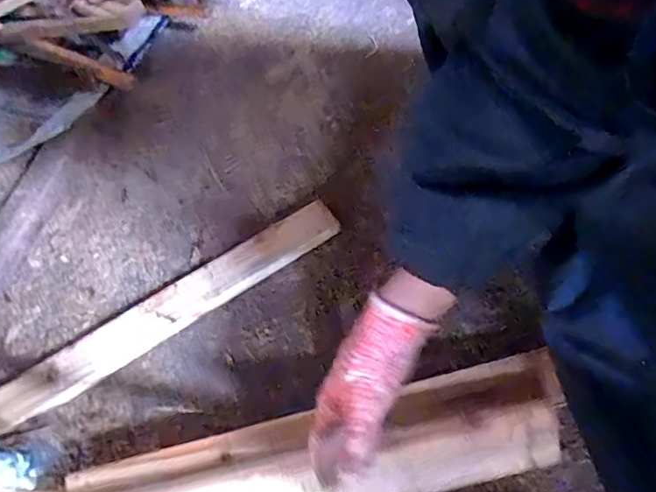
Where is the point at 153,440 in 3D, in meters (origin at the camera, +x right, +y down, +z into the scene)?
(-0.194, 0.217, 0.555)

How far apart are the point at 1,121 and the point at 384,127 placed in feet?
1.997

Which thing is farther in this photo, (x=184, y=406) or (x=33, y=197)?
(x=33, y=197)

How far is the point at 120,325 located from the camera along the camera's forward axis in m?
0.601

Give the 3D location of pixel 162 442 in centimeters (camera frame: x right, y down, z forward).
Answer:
(-18.4, 21.9, 55.3)

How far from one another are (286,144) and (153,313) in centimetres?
30.7

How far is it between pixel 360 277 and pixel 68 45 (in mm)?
599

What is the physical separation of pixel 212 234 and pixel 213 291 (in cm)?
9.5

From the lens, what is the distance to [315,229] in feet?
2.087

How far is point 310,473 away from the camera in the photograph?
459 millimetres

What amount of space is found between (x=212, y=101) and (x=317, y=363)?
0.449m

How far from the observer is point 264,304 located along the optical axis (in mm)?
615

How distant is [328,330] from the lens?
1.957 ft

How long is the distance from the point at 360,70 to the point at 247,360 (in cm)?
48.8

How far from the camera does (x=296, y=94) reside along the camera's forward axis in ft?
2.564

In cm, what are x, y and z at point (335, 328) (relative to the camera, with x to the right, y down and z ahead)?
(0.9, 10.1, 59.7)

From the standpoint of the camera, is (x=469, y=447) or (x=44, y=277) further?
(x=44, y=277)

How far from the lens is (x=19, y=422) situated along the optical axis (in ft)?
1.821

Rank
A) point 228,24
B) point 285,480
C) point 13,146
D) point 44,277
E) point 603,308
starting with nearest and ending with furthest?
1. point 603,308
2. point 285,480
3. point 44,277
4. point 13,146
5. point 228,24

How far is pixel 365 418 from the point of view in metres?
0.340

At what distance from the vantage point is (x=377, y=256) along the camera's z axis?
2.066 feet

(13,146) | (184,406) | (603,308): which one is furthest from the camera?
(13,146)
